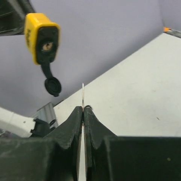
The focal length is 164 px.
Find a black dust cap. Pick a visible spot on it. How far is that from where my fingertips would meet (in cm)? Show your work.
Where the fingertips would meet: pixel (82, 110), depth ≈ 14.9 cm
Black dust cap: pixel (52, 86), depth ≈ 18.8 cm
Forward = object depth − fingertip depth = 18.8 − 14.9 = 3.9 cm
Right of the fingertips ≈ -3.5 cm
Down from the fingertips ≈ -2.3 cm
Total distance = √(forward² + right² + down²) = √(3.9² + (-3.5)² + (-2.3)²) = 5.7 cm
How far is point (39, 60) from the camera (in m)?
0.180
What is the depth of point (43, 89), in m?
0.848
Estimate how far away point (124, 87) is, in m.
0.723
